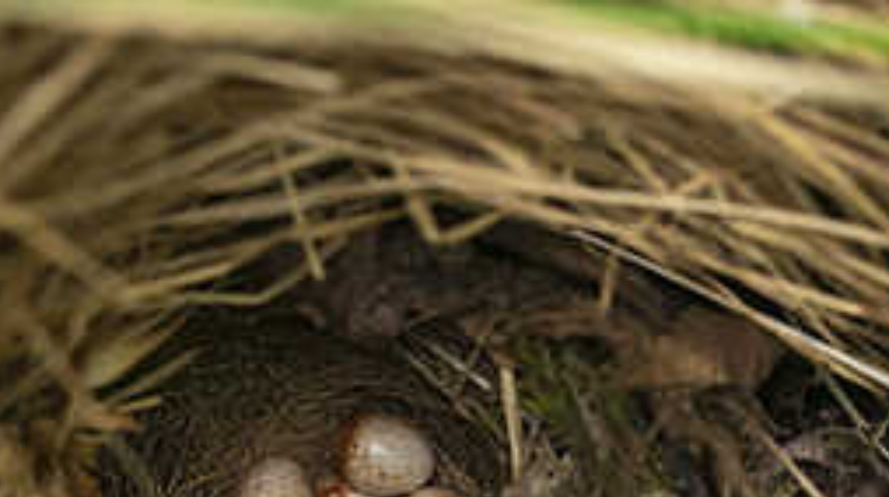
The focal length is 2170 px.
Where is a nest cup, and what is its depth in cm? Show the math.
Location: (302, 425)
Endpoints: (103, 474), (505, 463)
Apparent size = √((505 - 103)² + (474 - 463)²) = 402 px
Real size ≈ 7.4 cm
Distance from the camera = focal length · real size / apparent size = 2170 · 7.4 / 402 = 39.9 cm
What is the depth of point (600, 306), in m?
0.337
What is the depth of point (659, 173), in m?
0.316
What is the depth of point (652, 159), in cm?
31.4
